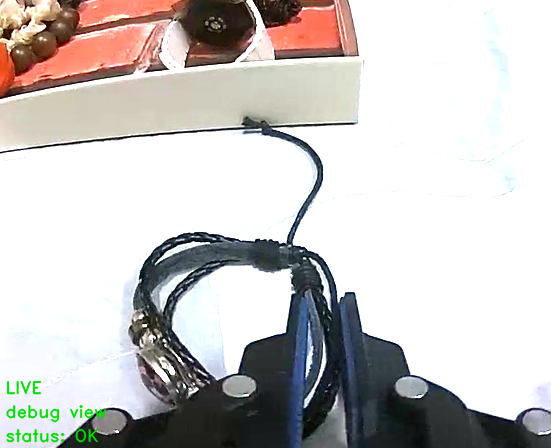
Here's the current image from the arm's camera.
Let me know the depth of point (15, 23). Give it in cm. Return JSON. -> {"result_cm": 23.7}
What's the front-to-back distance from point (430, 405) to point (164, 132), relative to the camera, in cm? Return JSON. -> {"result_cm": 12.0}
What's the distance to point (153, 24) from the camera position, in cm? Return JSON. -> {"result_cm": 26.4}
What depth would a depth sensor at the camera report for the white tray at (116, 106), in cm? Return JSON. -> {"result_cm": 17.5}
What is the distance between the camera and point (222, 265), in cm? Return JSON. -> {"result_cm": 14.3}
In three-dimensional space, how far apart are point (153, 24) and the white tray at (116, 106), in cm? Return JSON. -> {"result_cm": 12.6}
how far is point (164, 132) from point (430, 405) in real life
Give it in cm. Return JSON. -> {"result_cm": 16.4}
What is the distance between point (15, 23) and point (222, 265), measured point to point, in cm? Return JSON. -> {"result_cm": 25.5}
